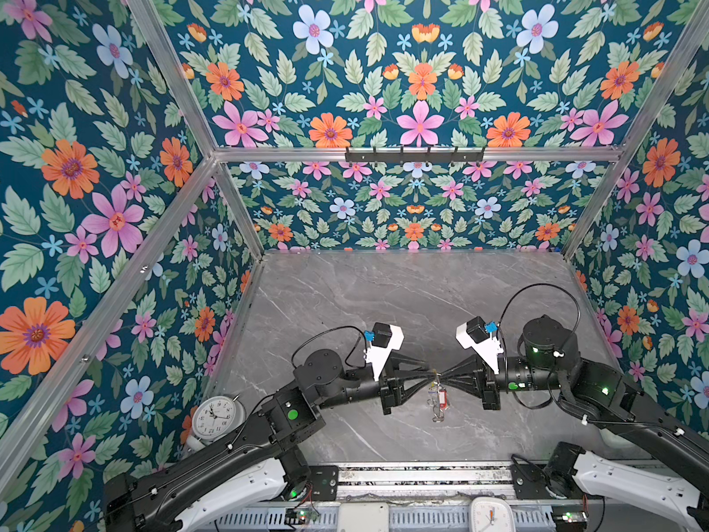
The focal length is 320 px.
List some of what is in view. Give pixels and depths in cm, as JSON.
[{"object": "black hook rail", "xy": [429, 156], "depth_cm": 93.3}, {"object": "aluminium base rail", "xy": [362, 483], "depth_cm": 77.0}]
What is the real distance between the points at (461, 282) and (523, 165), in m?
0.421
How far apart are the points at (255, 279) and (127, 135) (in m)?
0.595
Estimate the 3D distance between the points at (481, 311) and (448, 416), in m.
0.356
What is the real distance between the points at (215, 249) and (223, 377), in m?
0.388
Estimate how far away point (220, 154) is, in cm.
95.3
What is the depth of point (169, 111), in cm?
80.8
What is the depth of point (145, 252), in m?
0.690
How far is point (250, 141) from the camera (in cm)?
92.9
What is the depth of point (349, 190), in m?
1.065
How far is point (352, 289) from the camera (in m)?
1.123
